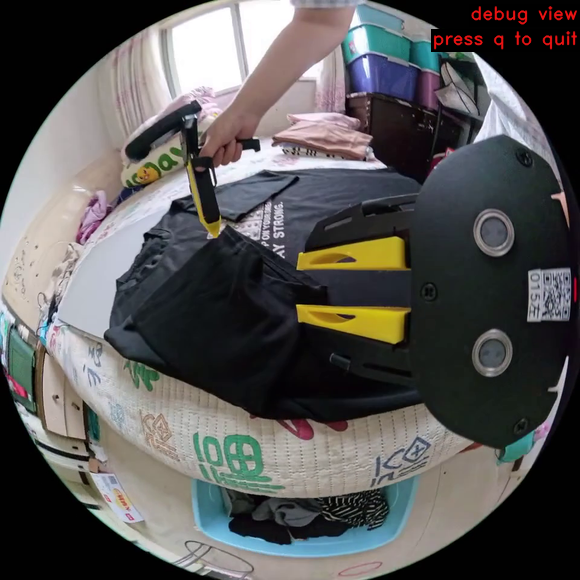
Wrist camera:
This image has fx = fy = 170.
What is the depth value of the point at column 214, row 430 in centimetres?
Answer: about 15.2 centimeters
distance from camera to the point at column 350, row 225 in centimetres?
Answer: about 8.0 centimeters
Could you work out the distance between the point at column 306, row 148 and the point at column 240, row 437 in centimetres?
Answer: about 93.4 centimeters
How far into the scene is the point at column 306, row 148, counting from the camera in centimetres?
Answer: about 60.6 centimeters
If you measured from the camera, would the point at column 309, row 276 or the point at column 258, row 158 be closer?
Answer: the point at column 309, row 276
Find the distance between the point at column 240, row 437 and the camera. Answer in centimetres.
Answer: about 14.7 centimeters
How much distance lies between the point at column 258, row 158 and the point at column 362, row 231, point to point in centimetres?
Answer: about 86.5 centimeters
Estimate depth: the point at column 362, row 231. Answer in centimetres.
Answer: about 7.4 centimeters
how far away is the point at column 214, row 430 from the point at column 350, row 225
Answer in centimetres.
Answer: about 25.5 centimeters
